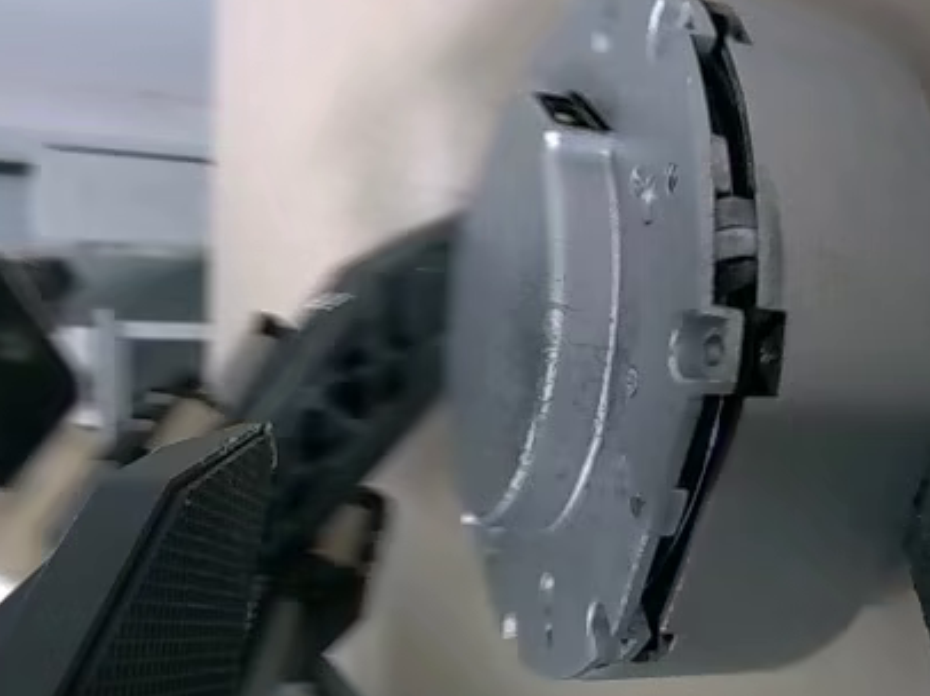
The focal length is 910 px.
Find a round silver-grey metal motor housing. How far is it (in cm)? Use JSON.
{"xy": [706, 282], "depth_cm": 8.0}
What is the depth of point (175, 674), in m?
0.072
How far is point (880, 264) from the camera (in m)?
0.084
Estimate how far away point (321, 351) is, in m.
0.151
